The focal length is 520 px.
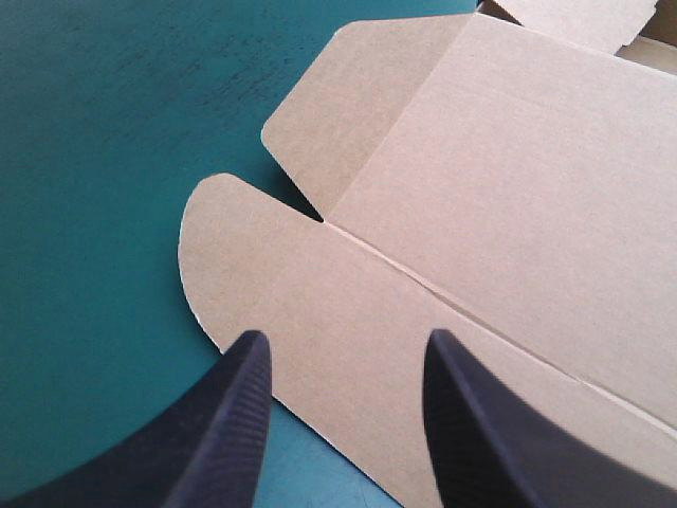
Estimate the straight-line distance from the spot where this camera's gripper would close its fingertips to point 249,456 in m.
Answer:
0.03

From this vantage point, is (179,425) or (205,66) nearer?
(179,425)

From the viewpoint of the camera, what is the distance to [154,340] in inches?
12.63

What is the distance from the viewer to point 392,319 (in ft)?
1.06

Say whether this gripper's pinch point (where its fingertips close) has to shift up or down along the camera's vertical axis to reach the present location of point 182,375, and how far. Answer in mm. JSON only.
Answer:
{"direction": "down", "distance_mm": 53}

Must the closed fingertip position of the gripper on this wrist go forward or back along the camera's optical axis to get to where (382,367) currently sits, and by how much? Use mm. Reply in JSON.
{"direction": "forward", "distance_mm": 180}

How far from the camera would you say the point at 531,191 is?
14.65 inches

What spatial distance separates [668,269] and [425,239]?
0.15 metres

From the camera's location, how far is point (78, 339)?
1.064ft

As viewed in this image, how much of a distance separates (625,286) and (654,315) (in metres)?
0.02

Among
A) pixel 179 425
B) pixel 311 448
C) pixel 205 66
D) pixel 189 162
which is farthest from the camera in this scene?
pixel 205 66

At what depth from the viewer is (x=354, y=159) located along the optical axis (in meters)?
0.41

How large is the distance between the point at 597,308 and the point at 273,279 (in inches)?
7.97

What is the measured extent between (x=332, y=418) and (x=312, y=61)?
34.2 cm

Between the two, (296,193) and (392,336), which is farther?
(296,193)

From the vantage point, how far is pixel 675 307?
12.63 inches

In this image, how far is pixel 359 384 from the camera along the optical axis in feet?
0.97

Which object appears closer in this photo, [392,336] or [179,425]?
[179,425]

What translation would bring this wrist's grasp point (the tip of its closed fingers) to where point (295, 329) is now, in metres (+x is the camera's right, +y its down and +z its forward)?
(-0.027, 0.029, 0.196)

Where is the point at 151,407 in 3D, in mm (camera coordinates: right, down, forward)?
(-104, 100, 295)

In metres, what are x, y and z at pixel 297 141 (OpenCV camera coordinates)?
(-0.032, -0.072, 0.425)

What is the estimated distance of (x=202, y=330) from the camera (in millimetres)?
322

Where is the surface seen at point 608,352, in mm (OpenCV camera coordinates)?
(157, 71, 305)

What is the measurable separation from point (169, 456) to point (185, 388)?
245mm

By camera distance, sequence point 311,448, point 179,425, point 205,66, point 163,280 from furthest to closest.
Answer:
point 205,66 > point 163,280 > point 311,448 > point 179,425

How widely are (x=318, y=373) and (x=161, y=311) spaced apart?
0.362 feet

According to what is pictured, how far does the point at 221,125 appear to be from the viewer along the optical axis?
446 mm
